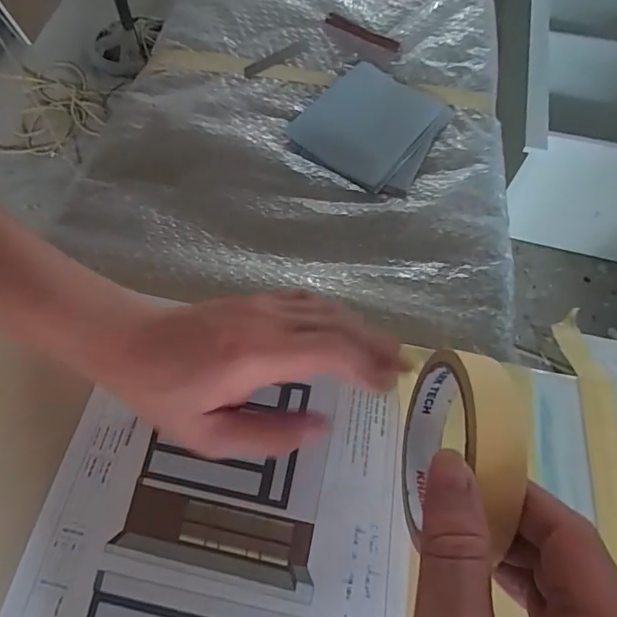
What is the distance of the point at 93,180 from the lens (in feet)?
1.382

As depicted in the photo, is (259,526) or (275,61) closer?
(259,526)

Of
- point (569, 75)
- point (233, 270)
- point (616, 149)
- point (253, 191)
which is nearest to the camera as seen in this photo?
point (233, 270)

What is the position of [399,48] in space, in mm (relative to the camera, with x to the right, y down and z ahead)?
(108, -313, 508)

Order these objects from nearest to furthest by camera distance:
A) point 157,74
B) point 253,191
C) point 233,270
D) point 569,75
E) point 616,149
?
1. point 233,270
2. point 253,191
3. point 157,74
4. point 616,149
5. point 569,75

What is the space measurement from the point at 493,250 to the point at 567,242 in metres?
1.139

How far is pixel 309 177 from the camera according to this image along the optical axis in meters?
0.424

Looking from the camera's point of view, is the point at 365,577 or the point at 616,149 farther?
the point at 616,149

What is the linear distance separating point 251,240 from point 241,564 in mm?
242

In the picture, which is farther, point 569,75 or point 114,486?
point 569,75

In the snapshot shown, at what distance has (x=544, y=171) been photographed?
116.1cm

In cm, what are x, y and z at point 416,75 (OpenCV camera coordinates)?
(12.3, -26.8, 49.1)

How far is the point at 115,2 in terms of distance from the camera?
1641 mm

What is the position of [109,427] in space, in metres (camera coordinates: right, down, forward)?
(-0.126, 0.073, 0.286)

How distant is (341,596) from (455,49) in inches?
21.95

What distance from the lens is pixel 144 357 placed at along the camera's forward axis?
0.238 meters

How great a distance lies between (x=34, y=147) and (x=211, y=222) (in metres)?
1.537

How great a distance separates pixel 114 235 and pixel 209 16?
1.134ft

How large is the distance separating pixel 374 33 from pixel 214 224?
0.340 meters

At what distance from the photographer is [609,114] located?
142.3cm

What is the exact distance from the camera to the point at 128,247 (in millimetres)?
380

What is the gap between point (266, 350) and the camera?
0.735ft

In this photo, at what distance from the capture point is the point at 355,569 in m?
0.263
